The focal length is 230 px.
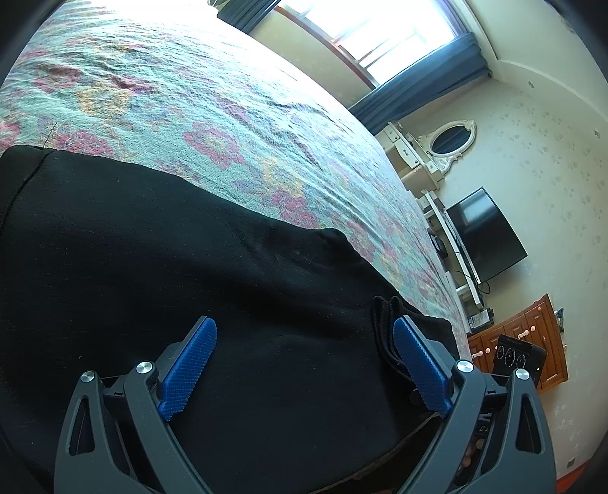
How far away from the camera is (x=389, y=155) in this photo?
257.8 cm

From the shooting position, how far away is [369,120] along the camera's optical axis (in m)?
2.727

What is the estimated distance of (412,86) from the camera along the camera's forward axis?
89.50 inches

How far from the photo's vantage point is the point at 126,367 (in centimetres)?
7.6

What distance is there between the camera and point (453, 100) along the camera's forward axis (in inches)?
92.47

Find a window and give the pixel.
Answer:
(380,30)

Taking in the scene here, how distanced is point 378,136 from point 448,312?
2.909 metres

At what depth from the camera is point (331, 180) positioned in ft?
1.381

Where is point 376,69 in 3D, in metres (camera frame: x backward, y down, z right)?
(-2.330, -2.536, 0.986)

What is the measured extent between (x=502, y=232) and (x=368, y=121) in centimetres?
224.5

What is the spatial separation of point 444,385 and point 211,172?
0.232m

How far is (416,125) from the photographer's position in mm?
2779

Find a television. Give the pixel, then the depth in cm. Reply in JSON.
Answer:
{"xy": [486, 236], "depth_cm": 155.3}

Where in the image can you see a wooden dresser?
(532, 334)

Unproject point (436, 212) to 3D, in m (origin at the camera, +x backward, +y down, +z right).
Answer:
(-1.943, -0.406, 1.254)

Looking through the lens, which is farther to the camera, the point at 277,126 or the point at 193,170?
the point at 277,126

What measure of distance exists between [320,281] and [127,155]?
0.203m

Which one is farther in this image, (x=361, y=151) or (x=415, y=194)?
(x=415, y=194)

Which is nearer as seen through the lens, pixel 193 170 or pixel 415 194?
pixel 193 170

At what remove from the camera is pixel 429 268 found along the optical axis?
0.679 metres
